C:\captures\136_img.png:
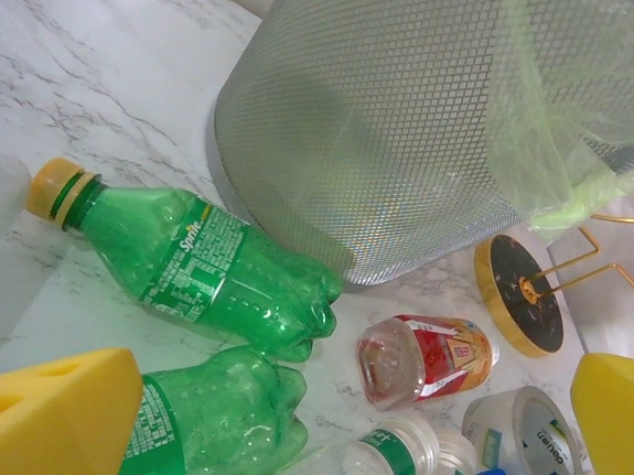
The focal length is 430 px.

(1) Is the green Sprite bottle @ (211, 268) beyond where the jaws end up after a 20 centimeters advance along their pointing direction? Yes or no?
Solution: No.
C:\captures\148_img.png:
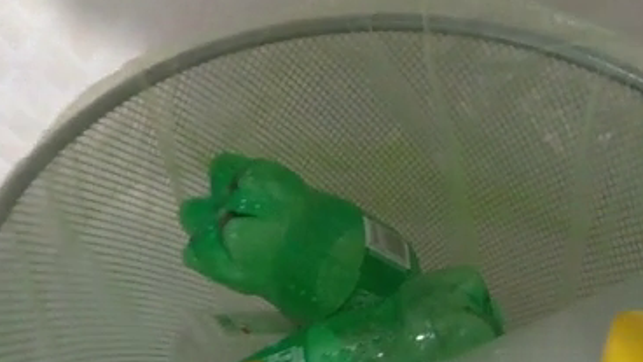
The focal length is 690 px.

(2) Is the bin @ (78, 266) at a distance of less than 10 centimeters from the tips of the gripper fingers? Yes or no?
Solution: No.
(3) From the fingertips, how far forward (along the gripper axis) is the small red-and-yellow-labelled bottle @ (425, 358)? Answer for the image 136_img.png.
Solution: Around 13.6 centimeters to go.
